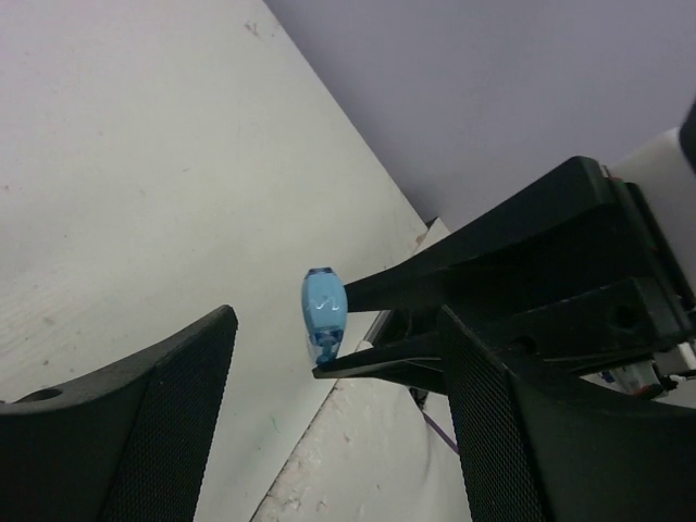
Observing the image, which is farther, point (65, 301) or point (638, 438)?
point (65, 301)

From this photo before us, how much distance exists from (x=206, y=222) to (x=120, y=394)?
369 millimetres

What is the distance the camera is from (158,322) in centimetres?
34.4

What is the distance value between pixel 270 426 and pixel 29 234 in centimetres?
24.2

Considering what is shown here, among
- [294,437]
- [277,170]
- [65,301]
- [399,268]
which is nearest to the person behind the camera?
[399,268]

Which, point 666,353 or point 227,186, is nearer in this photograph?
point 666,353

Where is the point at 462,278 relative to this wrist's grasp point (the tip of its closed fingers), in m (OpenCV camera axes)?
(0.053, -0.018, 0.029)

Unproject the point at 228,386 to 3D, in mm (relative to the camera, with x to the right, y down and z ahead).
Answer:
(-109, 106, 364)

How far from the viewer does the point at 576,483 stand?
62mm

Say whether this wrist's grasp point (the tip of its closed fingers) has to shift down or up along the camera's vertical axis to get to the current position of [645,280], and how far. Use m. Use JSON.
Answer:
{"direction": "up", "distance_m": 0.019}

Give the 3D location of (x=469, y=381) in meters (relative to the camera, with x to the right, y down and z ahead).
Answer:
(0.030, 0.031, 0.110)

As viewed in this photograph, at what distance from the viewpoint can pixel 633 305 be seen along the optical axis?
0.128 m

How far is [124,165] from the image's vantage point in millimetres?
385

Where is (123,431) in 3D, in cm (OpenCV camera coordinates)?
(-4.3, 3.1, 7.7)

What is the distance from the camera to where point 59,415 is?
6.1 cm

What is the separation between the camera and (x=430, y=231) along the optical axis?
0.773 meters

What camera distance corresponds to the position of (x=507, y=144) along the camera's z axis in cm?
72.6

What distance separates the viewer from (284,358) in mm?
421

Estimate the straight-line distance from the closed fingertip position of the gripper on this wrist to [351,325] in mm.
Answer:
371

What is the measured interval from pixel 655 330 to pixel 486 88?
671mm

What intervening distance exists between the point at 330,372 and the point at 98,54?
0.433 meters

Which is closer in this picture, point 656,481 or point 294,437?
point 656,481

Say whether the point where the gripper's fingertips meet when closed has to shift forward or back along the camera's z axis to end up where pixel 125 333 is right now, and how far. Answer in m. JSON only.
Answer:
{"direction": "forward", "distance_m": 0.173}

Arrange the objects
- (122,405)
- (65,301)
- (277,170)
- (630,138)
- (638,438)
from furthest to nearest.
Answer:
1. (630,138)
2. (277,170)
3. (65,301)
4. (122,405)
5. (638,438)

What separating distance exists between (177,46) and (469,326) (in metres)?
0.542

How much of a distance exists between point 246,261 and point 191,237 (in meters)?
0.061

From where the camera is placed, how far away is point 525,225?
15.5 cm
